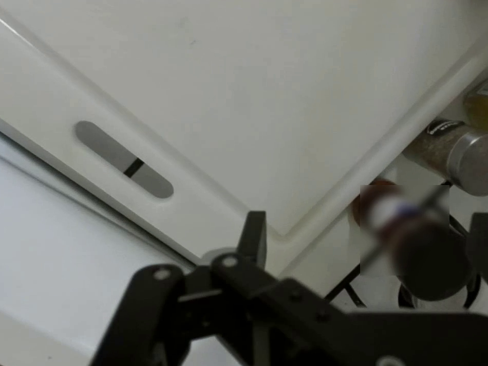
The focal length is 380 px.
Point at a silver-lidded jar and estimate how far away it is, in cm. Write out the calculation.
Position in the image: (468, 154)
Edges: (448, 180), (478, 129)
Apparent size = sqrt((478 - 448)**2 + (180 - 129)**2) = 59 px
True size ~ 3.9 cm
Distance = focal length * true size / apparent size = 380 * 3.9 / 59 = 25.1 cm
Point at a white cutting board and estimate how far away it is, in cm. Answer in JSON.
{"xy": [267, 96], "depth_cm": 25.8}
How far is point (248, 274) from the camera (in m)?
0.109
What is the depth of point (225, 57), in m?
0.245
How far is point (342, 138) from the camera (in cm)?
27.8
